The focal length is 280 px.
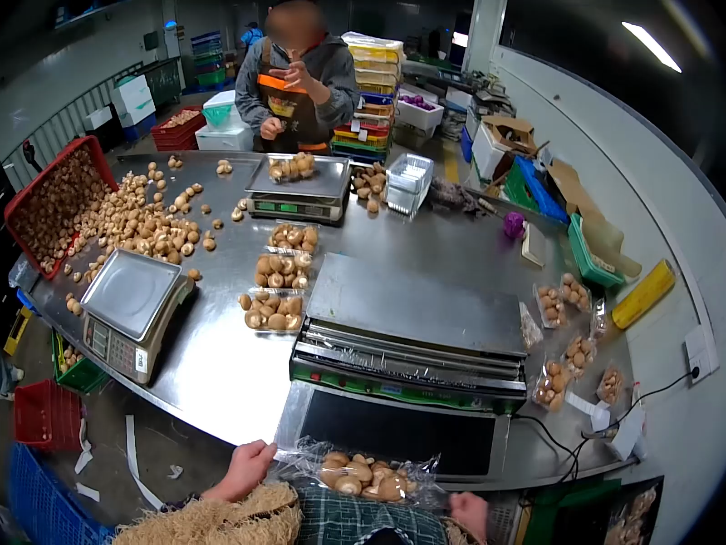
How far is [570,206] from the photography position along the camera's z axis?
40.23 inches

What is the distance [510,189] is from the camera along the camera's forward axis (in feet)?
4.780

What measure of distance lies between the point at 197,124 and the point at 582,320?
3041 mm

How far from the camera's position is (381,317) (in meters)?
0.558

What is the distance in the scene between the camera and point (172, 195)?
104.5 centimetres

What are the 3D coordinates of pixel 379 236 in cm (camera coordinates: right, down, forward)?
(5.6, -12.2, 93.4)

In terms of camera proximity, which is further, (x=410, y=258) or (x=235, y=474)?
(x=410, y=258)

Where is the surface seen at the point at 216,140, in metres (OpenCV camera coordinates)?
(-1.262, -1.173, 2.001)

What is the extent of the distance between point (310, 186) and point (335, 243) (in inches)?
8.24

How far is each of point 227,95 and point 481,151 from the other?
2223 millimetres

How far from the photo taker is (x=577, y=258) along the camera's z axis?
944 millimetres

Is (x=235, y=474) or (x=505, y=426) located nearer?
(x=235, y=474)

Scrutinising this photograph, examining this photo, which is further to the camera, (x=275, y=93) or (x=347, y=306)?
(x=275, y=93)

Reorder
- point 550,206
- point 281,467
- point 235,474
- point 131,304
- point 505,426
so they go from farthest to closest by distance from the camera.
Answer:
point 550,206, point 131,304, point 505,426, point 281,467, point 235,474

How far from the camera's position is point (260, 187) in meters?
0.881

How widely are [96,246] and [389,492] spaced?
1315mm

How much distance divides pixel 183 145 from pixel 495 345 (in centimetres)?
278.2

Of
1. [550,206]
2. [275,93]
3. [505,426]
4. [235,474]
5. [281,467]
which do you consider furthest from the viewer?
[550,206]

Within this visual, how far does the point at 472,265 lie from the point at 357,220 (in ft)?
1.387

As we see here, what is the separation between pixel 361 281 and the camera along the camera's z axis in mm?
607

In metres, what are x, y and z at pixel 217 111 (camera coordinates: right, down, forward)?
(-1.174, -1.340, 1.789)

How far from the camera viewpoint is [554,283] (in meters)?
0.858

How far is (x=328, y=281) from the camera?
59.4 centimetres
